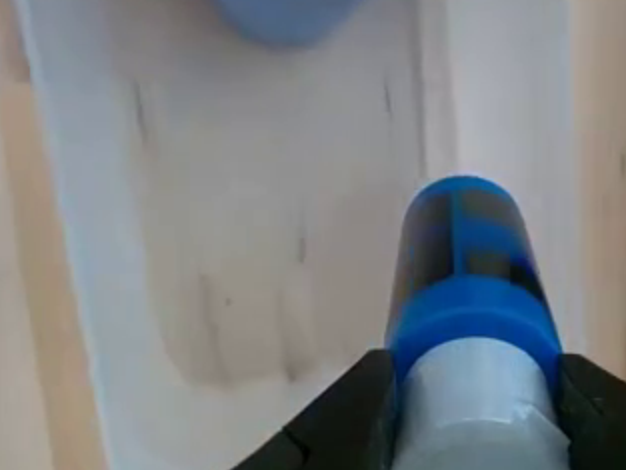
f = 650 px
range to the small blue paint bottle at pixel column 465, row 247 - 4.8 inches.
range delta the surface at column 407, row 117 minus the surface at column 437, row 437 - 5.6 inches.
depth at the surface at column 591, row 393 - 3.2 inches.
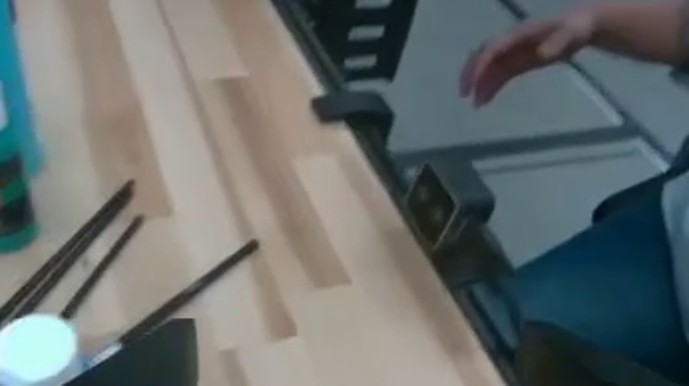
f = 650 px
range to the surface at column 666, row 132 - 83.8 inches.
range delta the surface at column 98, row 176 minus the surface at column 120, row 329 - 3.0 inches.
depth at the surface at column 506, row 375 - 13.8 inches.
